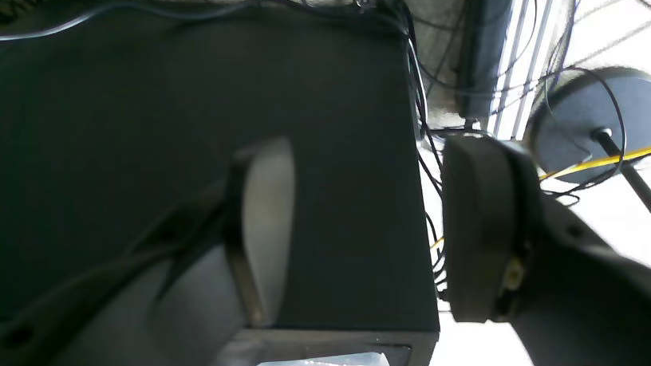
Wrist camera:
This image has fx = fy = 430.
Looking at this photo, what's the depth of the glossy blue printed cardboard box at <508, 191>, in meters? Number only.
Glossy blue printed cardboard box not visible.
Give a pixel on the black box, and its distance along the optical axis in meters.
<130, 163>, 0.357 m
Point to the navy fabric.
Not in this picture.
